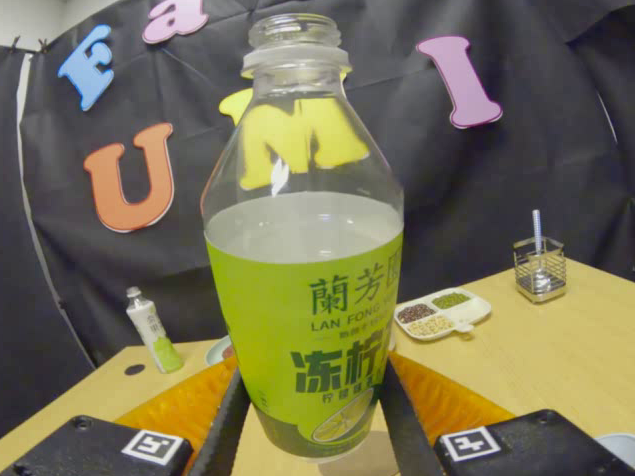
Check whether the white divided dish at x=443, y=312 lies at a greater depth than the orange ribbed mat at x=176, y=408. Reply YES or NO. YES
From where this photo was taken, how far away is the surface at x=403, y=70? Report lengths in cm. 66.9 centimeters.
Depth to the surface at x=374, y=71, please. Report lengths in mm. I'd say 677 millimeters.
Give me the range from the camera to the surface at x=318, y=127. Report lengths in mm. 83 millimeters, roughly.
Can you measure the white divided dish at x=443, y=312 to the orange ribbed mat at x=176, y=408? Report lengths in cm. About 51.3 centimeters, straight-line.
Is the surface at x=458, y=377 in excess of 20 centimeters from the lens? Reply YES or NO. YES
